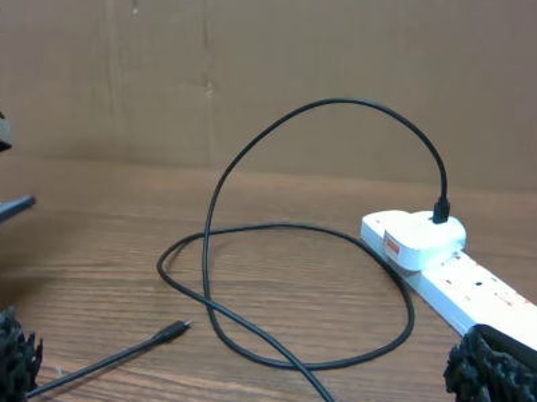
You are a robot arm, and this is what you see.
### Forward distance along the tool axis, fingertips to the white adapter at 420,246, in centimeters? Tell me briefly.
About 24.4 cm, forward only.

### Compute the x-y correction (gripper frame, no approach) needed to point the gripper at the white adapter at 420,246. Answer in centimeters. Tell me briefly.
You'd move 14.0 cm to the right and 12.8 cm down.

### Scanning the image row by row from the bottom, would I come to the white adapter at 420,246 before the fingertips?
No.

